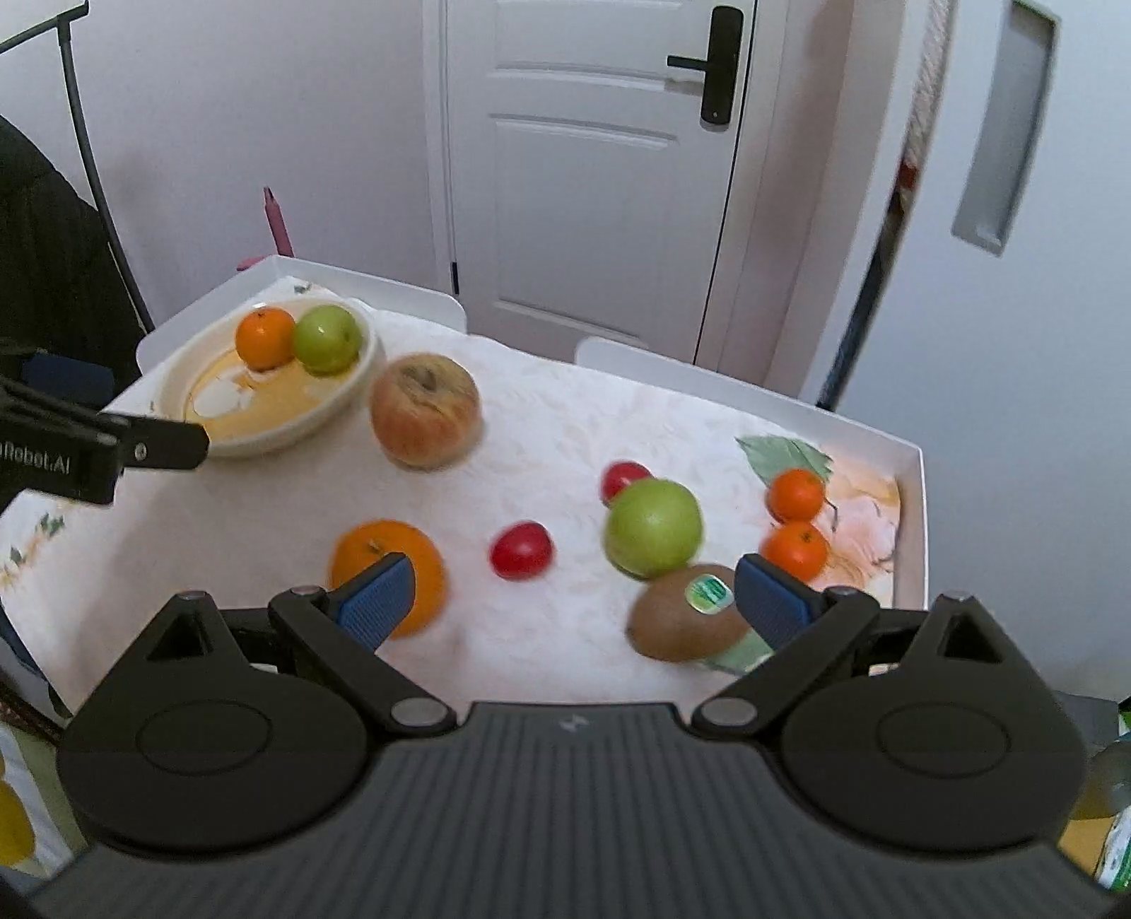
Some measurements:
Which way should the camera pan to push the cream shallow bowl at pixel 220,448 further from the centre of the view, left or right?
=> right
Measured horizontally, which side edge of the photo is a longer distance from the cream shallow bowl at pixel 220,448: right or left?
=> right
